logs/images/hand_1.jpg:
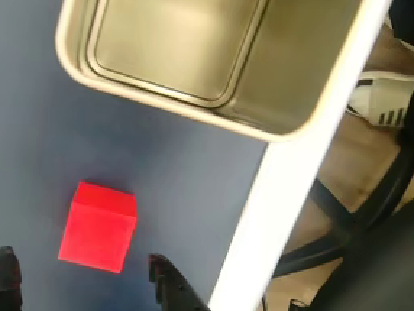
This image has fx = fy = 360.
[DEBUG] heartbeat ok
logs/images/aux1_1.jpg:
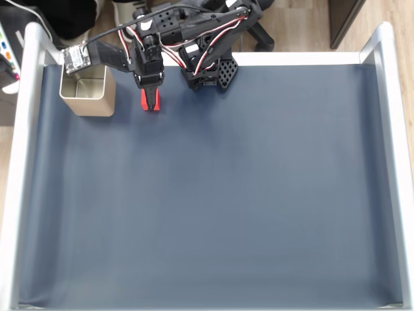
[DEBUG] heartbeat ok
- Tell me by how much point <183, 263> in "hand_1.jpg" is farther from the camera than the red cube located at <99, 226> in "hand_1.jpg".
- 52 mm
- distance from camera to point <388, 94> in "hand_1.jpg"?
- 951 mm
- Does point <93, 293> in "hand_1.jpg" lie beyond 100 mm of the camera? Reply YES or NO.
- YES
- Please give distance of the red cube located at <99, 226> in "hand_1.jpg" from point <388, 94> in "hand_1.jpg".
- 926 mm
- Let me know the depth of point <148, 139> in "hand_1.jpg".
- 197 mm
